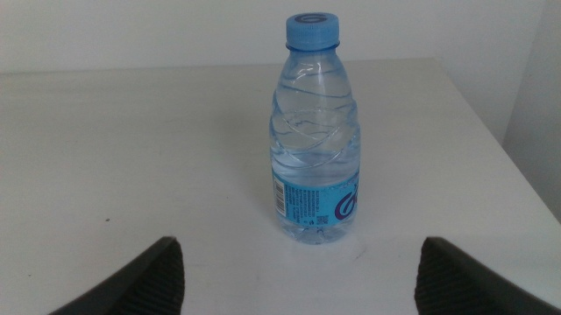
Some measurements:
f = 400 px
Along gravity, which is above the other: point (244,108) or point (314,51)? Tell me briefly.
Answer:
It's point (314,51).
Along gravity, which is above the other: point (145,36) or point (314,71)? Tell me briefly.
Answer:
It's point (314,71).
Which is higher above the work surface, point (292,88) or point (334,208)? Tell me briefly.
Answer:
Point (292,88) is higher.
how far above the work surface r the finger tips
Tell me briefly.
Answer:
The drop is 138 mm.
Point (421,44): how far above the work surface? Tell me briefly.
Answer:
It's 18 mm up.
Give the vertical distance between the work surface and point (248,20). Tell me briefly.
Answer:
It's 65 mm up.
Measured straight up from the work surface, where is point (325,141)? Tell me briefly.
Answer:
Its height is 93 mm.
